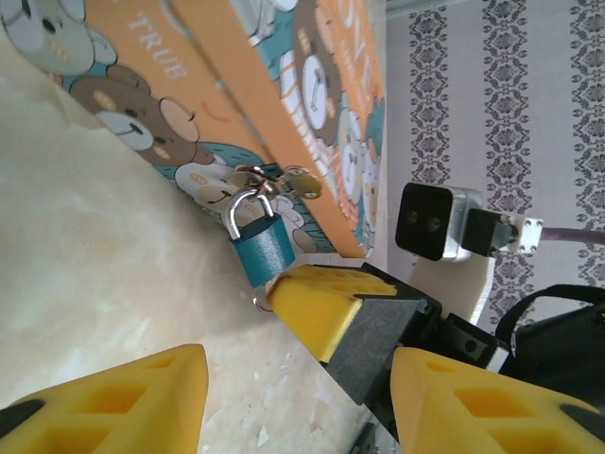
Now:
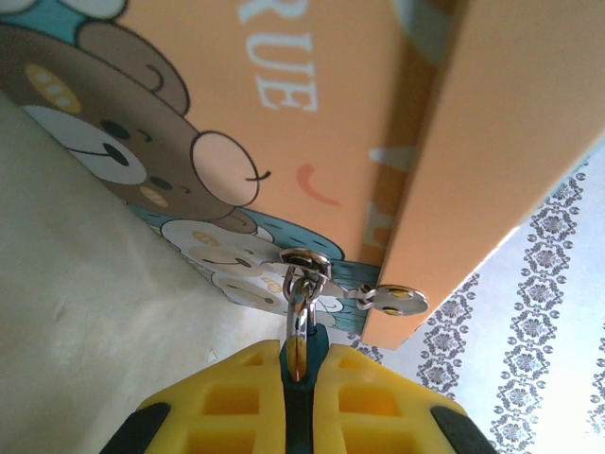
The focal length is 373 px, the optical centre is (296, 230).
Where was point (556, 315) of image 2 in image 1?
out of view
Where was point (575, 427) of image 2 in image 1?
out of view
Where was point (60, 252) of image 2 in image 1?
[126, 204]
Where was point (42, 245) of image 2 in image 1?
[117, 199]
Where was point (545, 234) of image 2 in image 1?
[594, 174]
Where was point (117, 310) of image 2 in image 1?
[164, 242]
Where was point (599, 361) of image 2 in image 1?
out of view
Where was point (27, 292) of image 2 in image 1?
[115, 222]
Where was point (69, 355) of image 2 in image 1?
[141, 260]
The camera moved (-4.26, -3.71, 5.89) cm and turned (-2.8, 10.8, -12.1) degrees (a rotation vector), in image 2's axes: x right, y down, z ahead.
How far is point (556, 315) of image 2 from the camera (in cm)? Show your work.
In image 1: out of view, so can't triangulate
Estimated depth: about 61.7 cm
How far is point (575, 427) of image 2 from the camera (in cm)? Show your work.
In image 1: out of view, so can't triangulate
Estimated depth: about 60.1 cm
